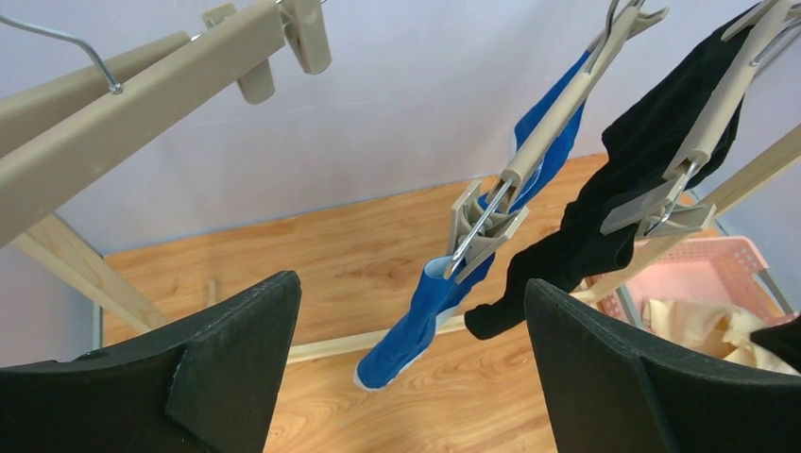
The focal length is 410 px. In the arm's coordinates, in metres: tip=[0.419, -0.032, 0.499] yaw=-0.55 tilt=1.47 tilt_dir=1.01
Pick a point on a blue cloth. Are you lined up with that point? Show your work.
Blue cloth: at (437, 296)
Going straight down, the gripper lands at: (380, 390)
Error right in the image ≈ 0.019 m
Error up in the image ≈ 0.014 m
Image right, in the arm's axes = (cos(yaw), sin(yaw)) = (cos(-0.55), sin(-0.55)) = (0.853, -0.523)
Image up, in the arm's axes = (-sin(yaw), cos(yaw)) = (0.523, 0.853)
Move = error right × image right + error up × image up = 0.019 × (0.853, -0.523) + 0.014 × (0.523, 0.853) = (0.024, 0.002) m
New position = tip + move = (0.419, -0.032) + (0.024, 0.002) = (0.443, -0.030) m
Distance to move = √(0.024² + 0.002²) = 0.024 m
Lined up (within 0.02 m)? 0.024 ≥ 0.02, so no
